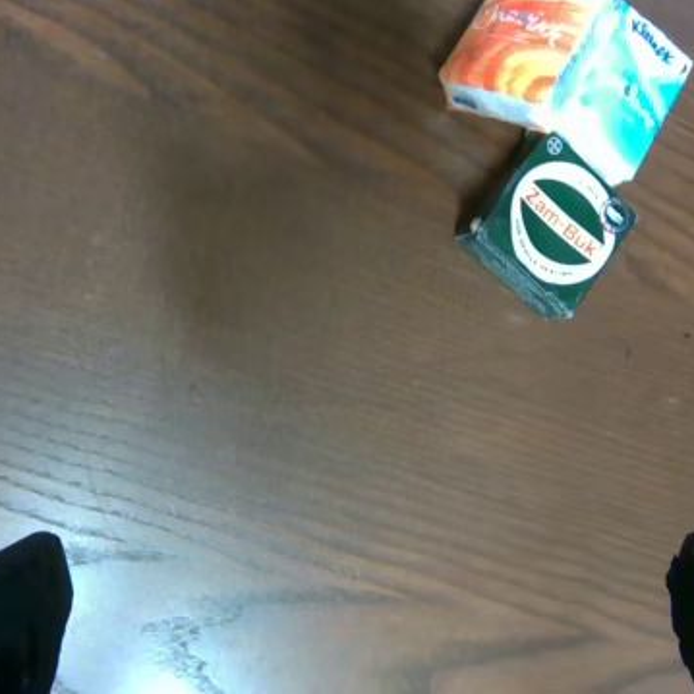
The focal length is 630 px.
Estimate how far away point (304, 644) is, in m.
0.281
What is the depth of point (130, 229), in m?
0.260
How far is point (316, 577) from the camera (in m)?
0.282
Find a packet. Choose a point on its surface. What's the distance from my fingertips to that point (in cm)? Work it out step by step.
Where the fingertips would meet: at (358, 569), depth: about 9.5 cm
Packet: at (549, 229), depth: about 28.5 cm
Forward = object depth - fingertip depth = 28.5 - 9.5 = 19.0 cm
Right of the fingertips: about 8.5 cm
Down from the fingertips: about -8.8 cm
Straight-line distance = sqrt(forward^2 + right^2 + down^2) = sqrt(19.0^2 + 8.5^2 + (-8.8)^2) = 22.6 cm
